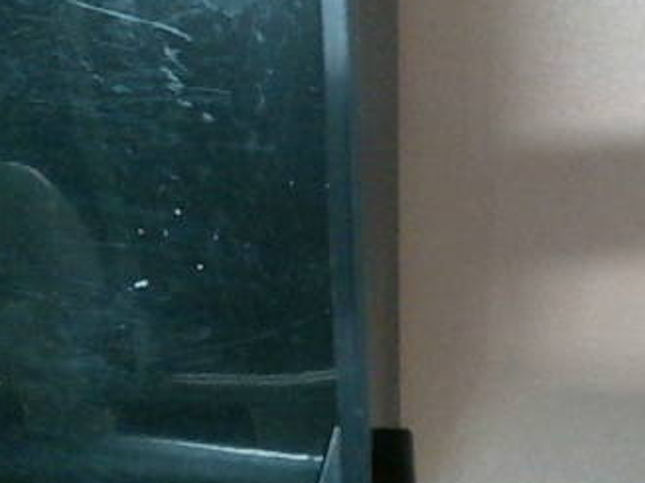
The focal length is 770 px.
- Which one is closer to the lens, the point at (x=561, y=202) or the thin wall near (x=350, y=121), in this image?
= thin wall near (x=350, y=121)
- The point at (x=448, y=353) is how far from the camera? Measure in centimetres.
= 21.7
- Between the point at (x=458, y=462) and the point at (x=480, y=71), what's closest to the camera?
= point at (x=480, y=71)
